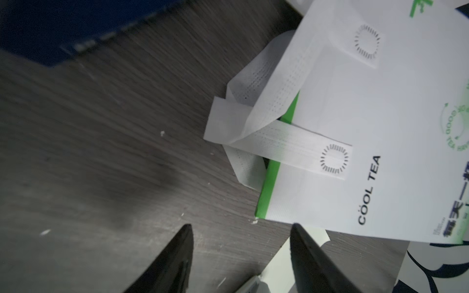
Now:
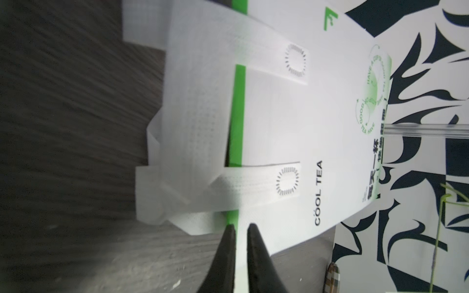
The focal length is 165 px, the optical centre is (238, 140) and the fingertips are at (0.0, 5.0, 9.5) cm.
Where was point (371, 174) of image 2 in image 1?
[454, 205]
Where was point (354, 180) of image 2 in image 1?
[426, 201]
